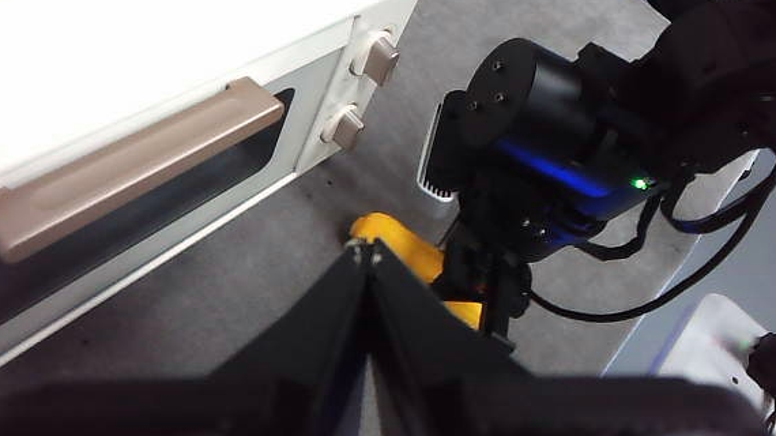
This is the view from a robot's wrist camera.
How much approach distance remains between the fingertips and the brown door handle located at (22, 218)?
9.9 centimeters.
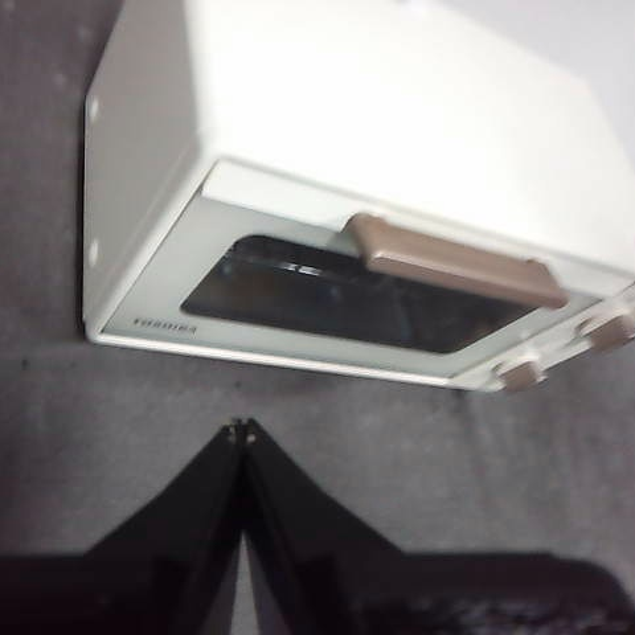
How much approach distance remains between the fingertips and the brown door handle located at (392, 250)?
15.5 centimeters.
